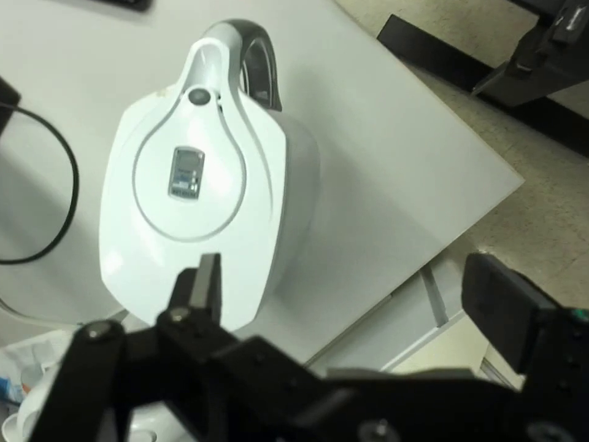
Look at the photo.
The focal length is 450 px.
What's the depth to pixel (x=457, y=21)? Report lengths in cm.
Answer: approximately 124.9 centimeters
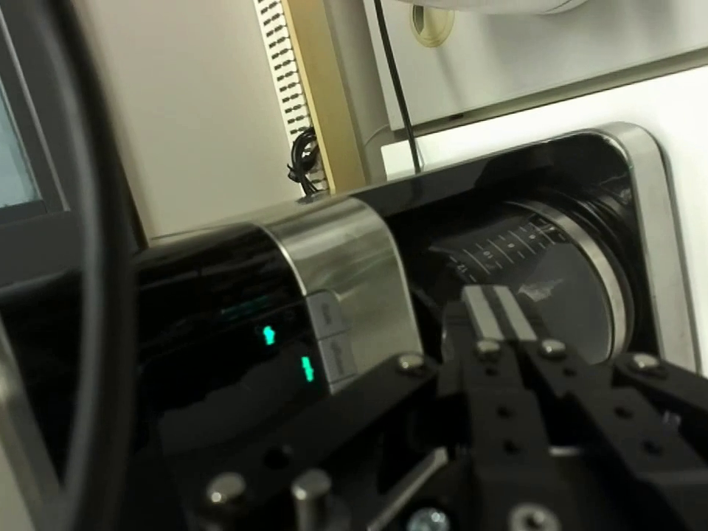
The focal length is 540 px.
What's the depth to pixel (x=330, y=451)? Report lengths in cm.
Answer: approximately 9.2 centimeters
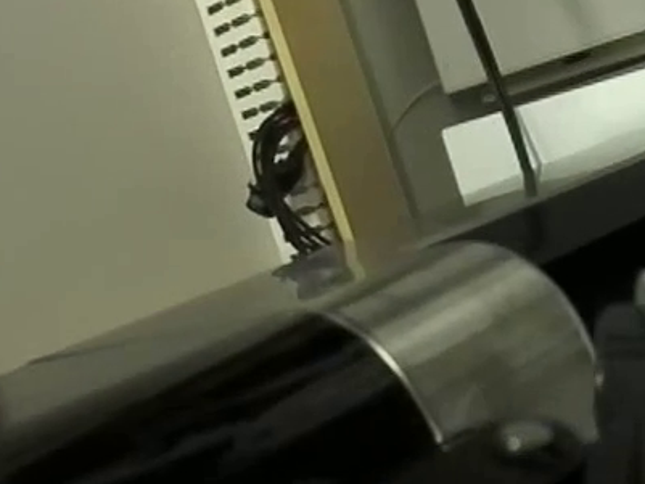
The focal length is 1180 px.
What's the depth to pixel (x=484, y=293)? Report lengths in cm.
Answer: approximately 23.4 centimeters
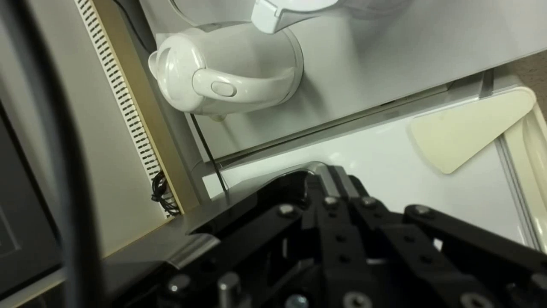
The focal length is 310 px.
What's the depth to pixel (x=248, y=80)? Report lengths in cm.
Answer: approximately 40.6 centimeters
